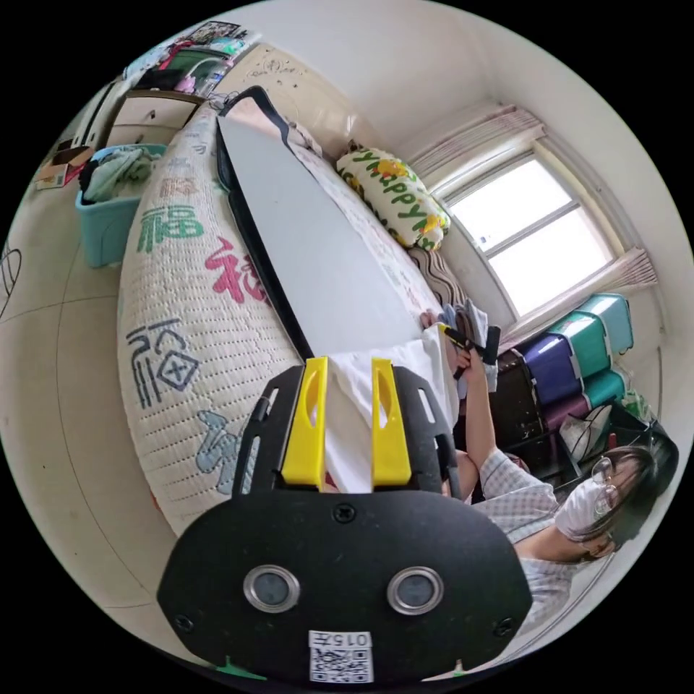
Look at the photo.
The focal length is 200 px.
Prompt: How far does the camera sit from the spot at pixel <418, 306>?
Response: About 88.5 centimetres

Prompt: How far does the camera sit from the spot at pixel <250, 262>?
Response: About 26.6 centimetres

Prompt: How far does the camera sit from the spot at pixel <416, 203>?
Response: About 132.5 centimetres

Prompt: How far does the camera sit from the spot at pixel <271, 426>?
Response: About 7.6 centimetres

Prompt: How far does the camera sit from the spot at pixel <439, 517>?
Response: About 4.2 centimetres

